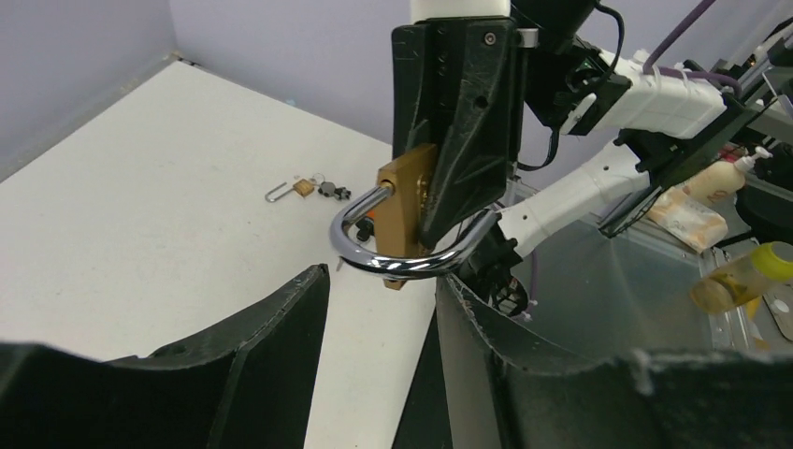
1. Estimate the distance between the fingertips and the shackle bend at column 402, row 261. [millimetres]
14 mm
